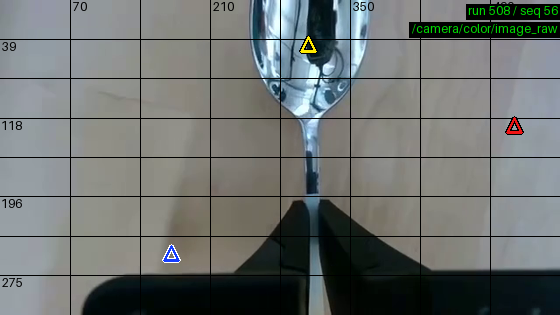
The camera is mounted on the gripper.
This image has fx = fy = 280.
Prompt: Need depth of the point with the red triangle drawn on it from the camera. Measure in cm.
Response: About 12.8 centimetres.

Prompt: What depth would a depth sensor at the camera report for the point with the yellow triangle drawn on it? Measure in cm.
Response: About 10.7 centimetres.

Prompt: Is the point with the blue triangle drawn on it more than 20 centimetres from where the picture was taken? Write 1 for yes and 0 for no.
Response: 0

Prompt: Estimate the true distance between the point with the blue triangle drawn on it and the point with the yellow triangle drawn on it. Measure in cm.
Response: About 10.5 centimetres.

